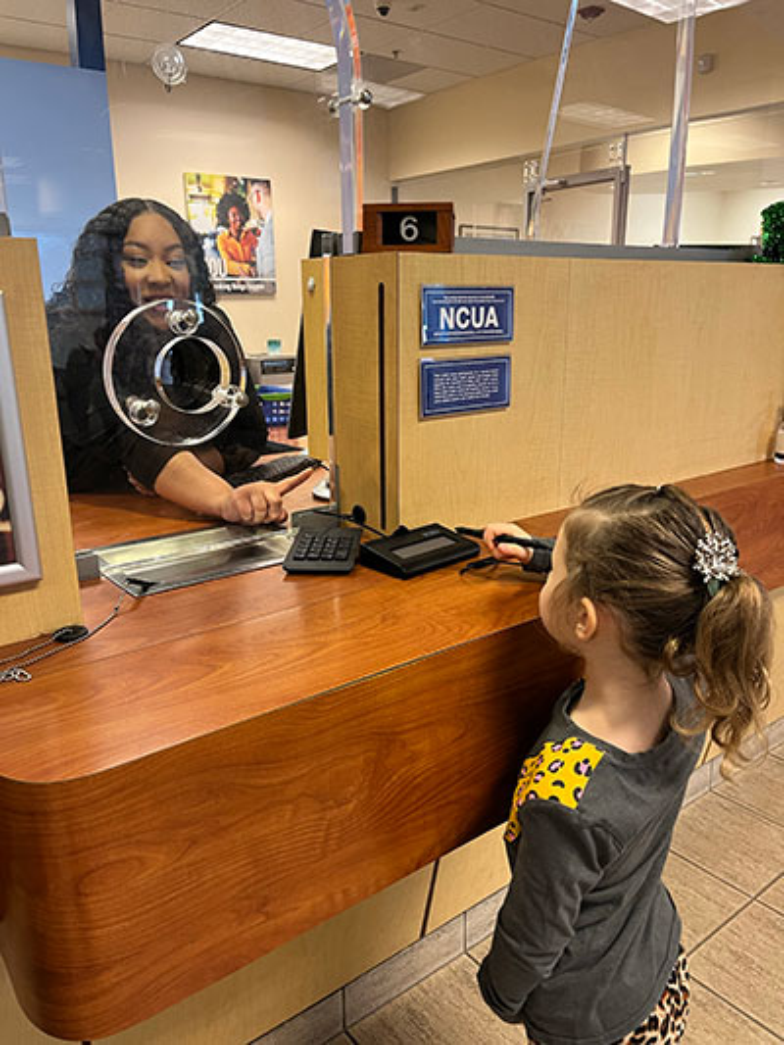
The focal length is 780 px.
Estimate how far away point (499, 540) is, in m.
1.335
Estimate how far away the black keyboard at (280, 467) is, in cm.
169.9
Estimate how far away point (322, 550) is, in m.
1.324
